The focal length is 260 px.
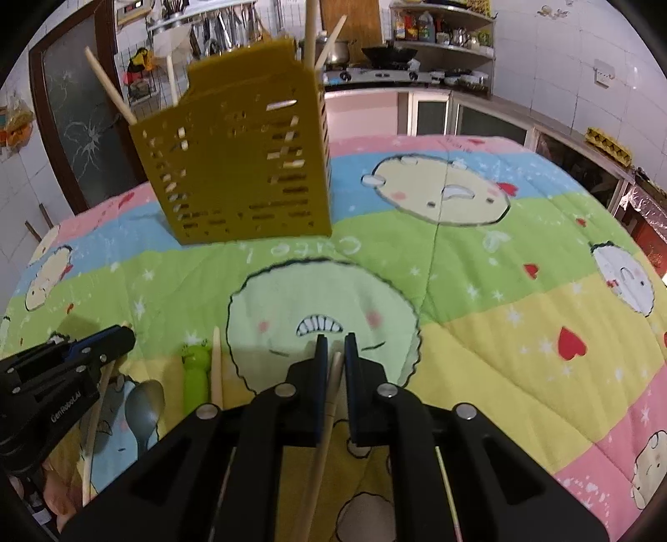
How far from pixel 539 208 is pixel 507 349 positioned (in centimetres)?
18.5

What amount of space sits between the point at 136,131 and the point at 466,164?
354 millimetres

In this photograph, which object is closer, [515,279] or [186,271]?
[515,279]

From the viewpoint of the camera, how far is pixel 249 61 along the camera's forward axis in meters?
0.159

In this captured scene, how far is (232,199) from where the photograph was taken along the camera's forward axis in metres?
0.187

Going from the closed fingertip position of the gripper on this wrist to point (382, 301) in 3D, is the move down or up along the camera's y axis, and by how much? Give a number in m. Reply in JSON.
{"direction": "up", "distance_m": 0.020}

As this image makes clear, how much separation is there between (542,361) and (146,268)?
321 mm

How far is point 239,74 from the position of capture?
168 millimetres

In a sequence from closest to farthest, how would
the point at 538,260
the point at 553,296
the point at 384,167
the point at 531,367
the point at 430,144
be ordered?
the point at 531,367 < the point at 553,296 < the point at 538,260 < the point at 384,167 < the point at 430,144

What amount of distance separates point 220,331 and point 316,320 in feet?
0.202

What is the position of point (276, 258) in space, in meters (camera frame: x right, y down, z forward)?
(-0.043, -0.011, 0.190)

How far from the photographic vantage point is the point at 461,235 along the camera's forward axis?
0.615ft

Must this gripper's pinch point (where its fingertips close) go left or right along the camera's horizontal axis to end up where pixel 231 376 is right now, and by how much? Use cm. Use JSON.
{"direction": "left", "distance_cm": 5.9}

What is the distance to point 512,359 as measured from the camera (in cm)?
11.7

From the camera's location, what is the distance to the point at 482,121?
40.99 inches

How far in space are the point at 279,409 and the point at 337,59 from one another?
1.371 meters

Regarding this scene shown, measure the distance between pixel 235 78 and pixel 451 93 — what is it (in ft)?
4.838

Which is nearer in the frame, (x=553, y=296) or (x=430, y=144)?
(x=553, y=296)

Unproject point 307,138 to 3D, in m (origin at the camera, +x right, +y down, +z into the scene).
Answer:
(-0.018, -0.090, 0.153)

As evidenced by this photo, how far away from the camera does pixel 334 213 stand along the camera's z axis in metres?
0.225

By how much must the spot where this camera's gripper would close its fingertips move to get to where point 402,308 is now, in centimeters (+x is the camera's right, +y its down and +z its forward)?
(4.0, -1.5, 2.3)

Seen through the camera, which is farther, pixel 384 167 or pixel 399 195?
pixel 384 167

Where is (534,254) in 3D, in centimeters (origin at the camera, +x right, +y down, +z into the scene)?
(16.4, -1.6, 16.3)

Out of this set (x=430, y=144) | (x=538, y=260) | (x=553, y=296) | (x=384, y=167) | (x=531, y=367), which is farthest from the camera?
(x=430, y=144)

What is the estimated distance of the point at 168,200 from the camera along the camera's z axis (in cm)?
18.5

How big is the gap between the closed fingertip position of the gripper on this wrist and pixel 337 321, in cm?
2.2

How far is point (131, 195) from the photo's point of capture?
0.321 metres
